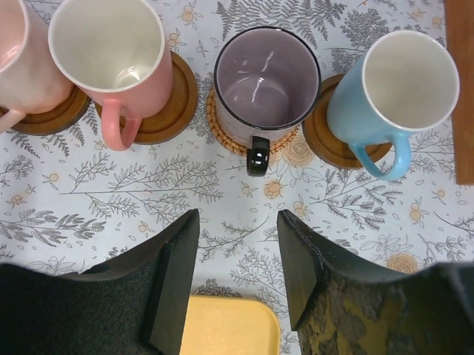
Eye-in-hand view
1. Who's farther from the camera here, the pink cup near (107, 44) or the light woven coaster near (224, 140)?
light woven coaster
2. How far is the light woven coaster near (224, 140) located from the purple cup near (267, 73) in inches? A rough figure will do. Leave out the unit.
3
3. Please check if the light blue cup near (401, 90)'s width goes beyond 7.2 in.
No.
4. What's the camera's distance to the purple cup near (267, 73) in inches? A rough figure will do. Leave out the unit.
12
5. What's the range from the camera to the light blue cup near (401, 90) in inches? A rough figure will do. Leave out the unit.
11
